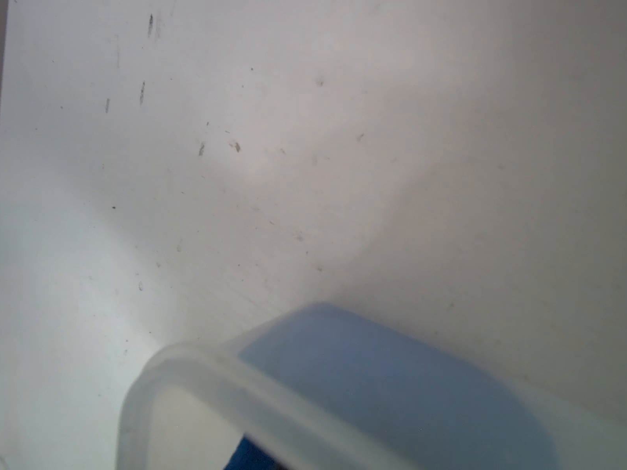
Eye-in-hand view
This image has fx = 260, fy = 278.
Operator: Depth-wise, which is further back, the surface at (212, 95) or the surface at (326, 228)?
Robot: the surface at (212, 95)
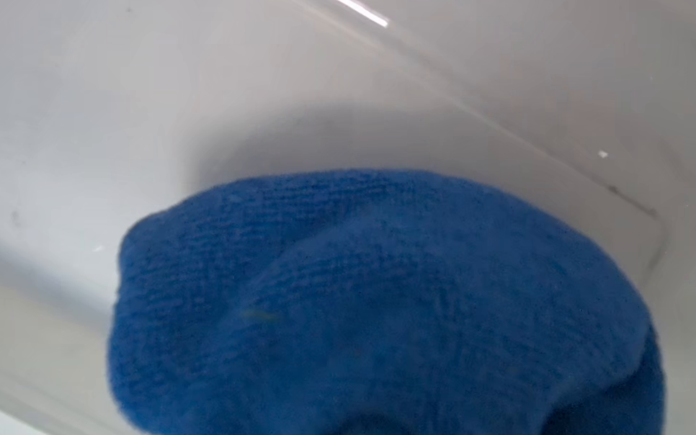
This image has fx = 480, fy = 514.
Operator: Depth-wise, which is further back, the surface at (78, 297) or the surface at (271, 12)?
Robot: the surface at (78, 297)
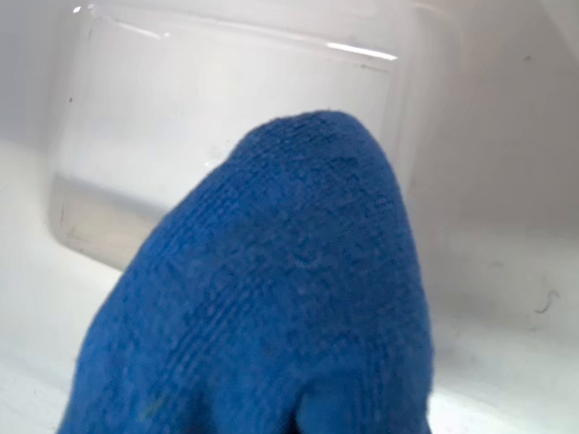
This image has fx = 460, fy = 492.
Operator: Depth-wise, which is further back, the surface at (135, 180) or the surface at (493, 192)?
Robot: the surface at (135, 180)
